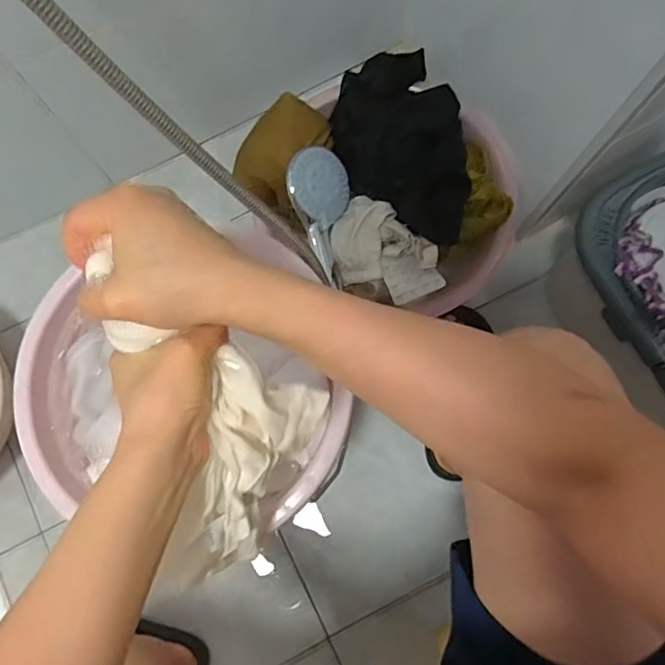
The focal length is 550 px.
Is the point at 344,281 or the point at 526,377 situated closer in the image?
the point at 526,377

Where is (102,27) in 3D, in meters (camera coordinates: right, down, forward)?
(-0.300, -0.397, 0.704)

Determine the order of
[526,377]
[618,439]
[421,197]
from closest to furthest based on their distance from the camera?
[618,439] < [526,377] < [421,197]

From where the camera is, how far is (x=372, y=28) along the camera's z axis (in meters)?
0.758

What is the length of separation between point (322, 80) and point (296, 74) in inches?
1.55

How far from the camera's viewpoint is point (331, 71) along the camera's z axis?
79.7 cm

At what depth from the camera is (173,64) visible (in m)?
0.758

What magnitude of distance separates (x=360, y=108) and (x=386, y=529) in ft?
1.860

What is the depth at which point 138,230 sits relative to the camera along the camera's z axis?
0.283m

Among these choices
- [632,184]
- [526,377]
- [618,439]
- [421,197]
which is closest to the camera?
[618,439]

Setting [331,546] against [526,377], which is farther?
[331,546]

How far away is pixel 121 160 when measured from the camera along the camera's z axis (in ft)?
2.821

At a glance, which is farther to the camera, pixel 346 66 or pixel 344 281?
pixel 346 66

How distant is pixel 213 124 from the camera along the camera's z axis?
82.0 centimetres

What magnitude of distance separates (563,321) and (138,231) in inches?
27.01

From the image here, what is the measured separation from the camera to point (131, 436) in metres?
0.290

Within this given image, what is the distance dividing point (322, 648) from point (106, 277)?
65.3cm

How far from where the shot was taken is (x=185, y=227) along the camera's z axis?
0.944 feet

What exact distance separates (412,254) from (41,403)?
1.525 ft

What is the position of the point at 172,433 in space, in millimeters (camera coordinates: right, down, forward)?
(-87, 54, 296)

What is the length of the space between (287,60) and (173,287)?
620mm

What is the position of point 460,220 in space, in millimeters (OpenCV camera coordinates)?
(164, -145, 709)

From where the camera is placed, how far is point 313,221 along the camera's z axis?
704 mm
